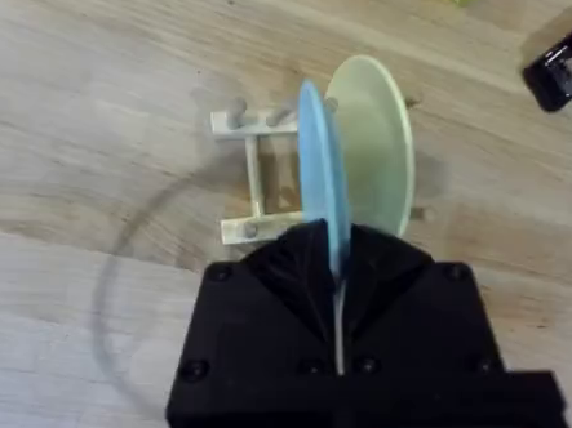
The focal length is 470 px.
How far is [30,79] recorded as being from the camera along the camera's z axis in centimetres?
29.6

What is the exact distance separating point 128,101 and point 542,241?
0.314 m

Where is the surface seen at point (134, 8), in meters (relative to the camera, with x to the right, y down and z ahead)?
(-0.094, -0.130, 0.305)

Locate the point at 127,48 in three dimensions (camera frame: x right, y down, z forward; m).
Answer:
(-0.098, -0.104, 0.304)

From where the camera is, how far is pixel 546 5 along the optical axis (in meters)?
0.350

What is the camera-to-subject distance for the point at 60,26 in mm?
298

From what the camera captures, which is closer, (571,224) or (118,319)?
(118,319)

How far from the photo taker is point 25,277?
29.6 cm

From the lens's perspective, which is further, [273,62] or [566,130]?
[566,130]

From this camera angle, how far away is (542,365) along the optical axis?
35.0 cm

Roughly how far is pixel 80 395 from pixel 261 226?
148 millimetres

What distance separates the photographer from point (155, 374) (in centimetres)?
30.7

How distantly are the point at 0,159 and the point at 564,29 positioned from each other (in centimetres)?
40.9

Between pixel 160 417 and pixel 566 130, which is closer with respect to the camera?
pixel 160 417

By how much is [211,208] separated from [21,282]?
11.7 centimetres

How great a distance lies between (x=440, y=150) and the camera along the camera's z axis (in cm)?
33.7

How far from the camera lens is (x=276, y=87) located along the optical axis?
318 millimetres

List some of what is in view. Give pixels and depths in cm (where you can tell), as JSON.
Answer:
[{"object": "cream plate", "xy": [375, 138], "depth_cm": 22.9}, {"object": "pale blue plate", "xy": [318, 169]}, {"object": "dish rack", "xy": [253, 175], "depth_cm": 30.7}]
